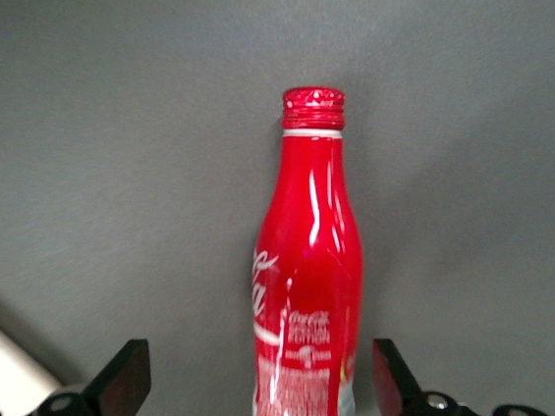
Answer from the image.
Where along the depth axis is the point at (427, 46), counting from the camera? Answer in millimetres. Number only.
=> 191
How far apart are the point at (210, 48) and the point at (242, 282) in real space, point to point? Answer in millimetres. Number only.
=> 121
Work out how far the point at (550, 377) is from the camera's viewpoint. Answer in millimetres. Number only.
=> 214
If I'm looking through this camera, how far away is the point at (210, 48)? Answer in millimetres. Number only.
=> 189
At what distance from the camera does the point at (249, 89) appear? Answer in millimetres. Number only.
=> 192
